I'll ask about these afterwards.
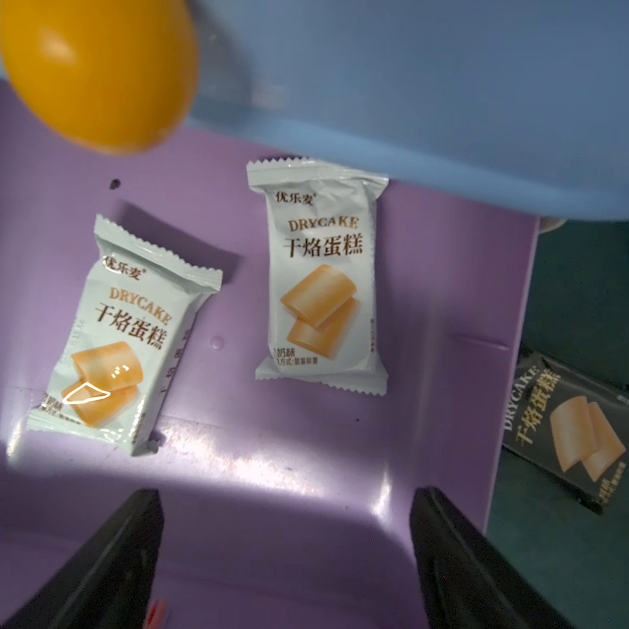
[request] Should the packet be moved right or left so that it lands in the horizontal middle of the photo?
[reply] right
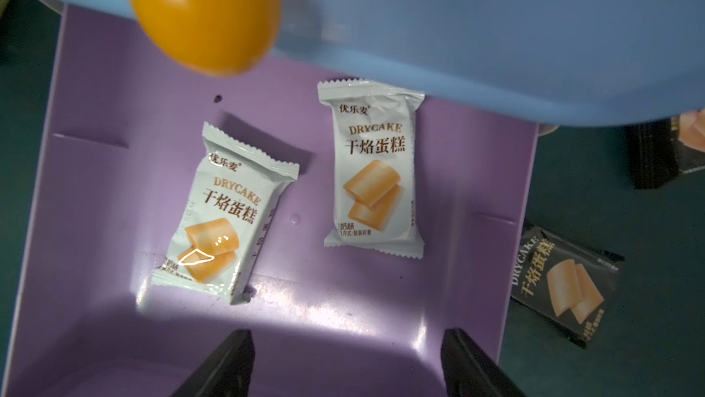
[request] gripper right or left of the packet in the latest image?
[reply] right
